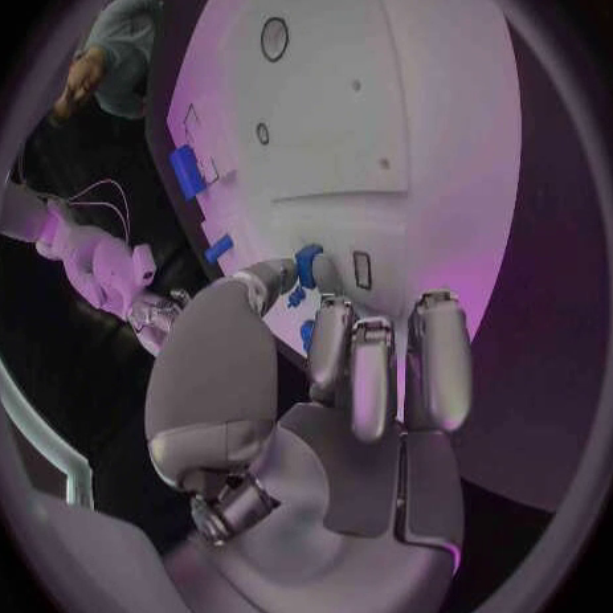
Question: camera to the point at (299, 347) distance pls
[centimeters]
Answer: ~29.0cm

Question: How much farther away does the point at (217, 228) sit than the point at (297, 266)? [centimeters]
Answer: ~11.3cm

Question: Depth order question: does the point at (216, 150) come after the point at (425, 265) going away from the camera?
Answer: Yep

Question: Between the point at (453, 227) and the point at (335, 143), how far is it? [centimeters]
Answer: ~7.2cm

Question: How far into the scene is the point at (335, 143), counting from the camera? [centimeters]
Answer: ~8.2cm

